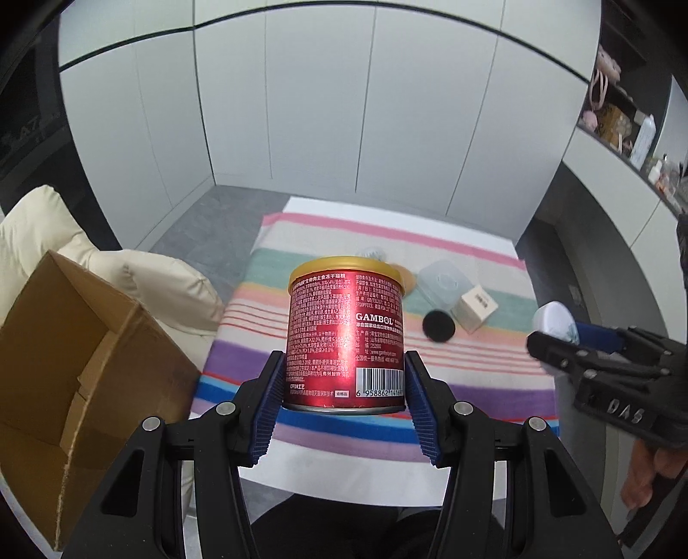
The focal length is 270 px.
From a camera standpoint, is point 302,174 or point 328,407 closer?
point 328,407

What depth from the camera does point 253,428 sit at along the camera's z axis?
6.8 centimetres

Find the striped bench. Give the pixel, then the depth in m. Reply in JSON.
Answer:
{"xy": [474, 378], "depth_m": 0.332}

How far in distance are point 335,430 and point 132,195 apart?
123.9cm

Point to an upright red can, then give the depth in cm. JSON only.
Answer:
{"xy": [346, 339], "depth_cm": 9.4}

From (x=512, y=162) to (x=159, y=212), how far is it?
167.9 centimetres

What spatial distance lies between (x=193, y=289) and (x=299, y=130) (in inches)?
40.62

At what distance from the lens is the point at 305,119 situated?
3.307ft

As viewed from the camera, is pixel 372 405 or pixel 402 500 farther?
pixel 402 500

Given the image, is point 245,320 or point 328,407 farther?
point 245,320

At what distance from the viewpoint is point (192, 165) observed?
1170mm

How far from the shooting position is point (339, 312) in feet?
0.318

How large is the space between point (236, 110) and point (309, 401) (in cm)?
141.8

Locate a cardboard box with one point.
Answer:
[65,378]

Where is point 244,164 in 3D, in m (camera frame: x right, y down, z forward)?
(-0.538, -0.699, 1.274)

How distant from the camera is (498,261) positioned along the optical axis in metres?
0.486

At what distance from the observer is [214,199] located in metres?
1.326

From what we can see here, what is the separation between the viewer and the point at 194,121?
102.7 cm

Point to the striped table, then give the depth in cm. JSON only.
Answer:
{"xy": [495, 266], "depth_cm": 47.7}

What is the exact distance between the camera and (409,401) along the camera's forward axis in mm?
98

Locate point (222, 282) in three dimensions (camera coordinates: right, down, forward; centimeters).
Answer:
(-47.6, -3.3, 98.1)
